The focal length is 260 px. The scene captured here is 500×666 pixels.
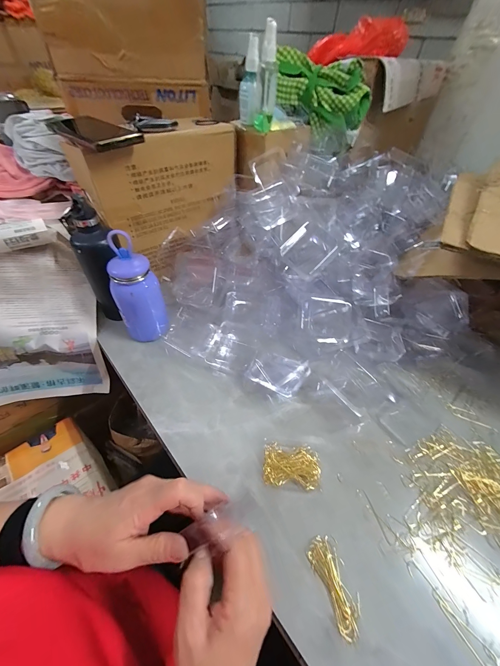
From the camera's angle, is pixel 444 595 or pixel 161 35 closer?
pixel 444 595

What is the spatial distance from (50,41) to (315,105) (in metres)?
0.540

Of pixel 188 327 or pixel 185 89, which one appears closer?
pixel 188 327

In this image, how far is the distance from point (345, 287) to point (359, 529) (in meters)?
0.354

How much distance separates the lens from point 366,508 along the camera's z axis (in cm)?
32.6

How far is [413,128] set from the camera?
74.0 centimetres

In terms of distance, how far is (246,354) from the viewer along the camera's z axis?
45.8 cm

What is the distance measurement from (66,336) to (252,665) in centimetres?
50.7

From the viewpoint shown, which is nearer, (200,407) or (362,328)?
(200,407)

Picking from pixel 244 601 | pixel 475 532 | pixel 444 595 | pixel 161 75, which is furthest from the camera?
pixel 161 75

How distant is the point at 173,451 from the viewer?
1.187 feet

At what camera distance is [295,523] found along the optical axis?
1.025ft

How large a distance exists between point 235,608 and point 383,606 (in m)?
0.188

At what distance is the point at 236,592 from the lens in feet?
0.630

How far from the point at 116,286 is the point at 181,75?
53.0 centimetres

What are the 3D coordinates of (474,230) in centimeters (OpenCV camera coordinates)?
(31.4, -14.4, 36.8)

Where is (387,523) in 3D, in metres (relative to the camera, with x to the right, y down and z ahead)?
(0.165, 0.230, 0.317)

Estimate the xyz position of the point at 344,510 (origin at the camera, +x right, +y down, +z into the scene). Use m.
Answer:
(0.116, 0.218, 0.323)

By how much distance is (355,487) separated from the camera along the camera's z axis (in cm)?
34.1

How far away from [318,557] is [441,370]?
14.57 inches

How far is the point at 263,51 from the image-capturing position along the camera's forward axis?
42.9cm

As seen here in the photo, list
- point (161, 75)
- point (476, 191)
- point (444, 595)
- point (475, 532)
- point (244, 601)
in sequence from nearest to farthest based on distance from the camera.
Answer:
point (244, 601) < point (444, 595) < point (475, 532) < point (476, 191) < point (161, 75)

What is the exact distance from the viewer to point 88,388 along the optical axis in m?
0.558
